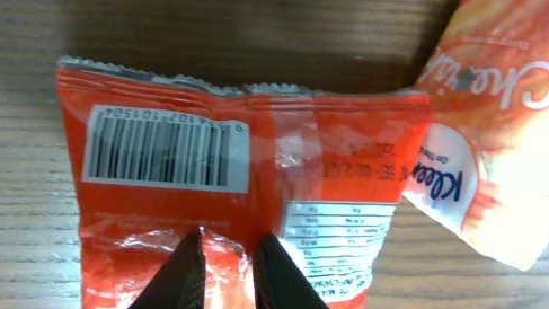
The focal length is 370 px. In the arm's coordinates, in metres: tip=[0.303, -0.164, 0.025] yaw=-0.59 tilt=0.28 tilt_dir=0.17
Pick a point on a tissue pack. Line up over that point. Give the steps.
Tissue pack: pixel (505, 134)
Where the gripper would land: (222, 252)
Gap right in the picture ≈ 0.073 m
Gap up in the picture ≈ 0.031 m
Picture right, in the arm's axes = (cos(yaw), sin(yaw)) = (cos(-0.59), sin(-0.59)) = (0.831, -0.556)
Picture up, in the arm's axes = (-sin(yaw), cos(yaw)) = (0.556, 0.831)
Move = gap right × picture right + gap up × picture up = 0.073 × (0.831, -0.556) + 0.031 × (0.556, 0.831) = (0.078, -0.015) m
Goal = tip + move = (0.303, -0.164) + (0.078, -0.015) = (0.381, -0.179) m
Distance to move = √(0.078² + (-0.015)²) = 0.079 m
Already lined up (within 0.02 m)? 0.079 ≥ 0.02, so no
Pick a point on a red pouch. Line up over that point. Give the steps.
Red pouch: pixel (200, 179)
Where the gripper would land: (222, 252)
Gap right in the picture ≈ -0.005 m
Gap up in the picture ≈ 0.020 m
Picture right, in the arm's axes = (cos(yaw), sin(yaw)) = (cos(-0.59), sin(-0.59)) = (0.831, -0.556)
Picture up, in the arm's axes = (-sin(yaw), cos(yaw)) = (0.556, 0.831)
Move = gap right × picture right + gap up × picture up = -0.005 × (0.831, -0.556) + 0.020 × (0.556, 0.831) = (0.007, 0.019) m
Goal = tip + move = (0.303, -0.164) + (0.007, 0.019) = (0.310, -0.145) m
Distance to move = √(0.007² + 0.019²) = 0.02025 m
Already lined up (within 0.02 m)? 0.02025 ≥ 0.02, so no
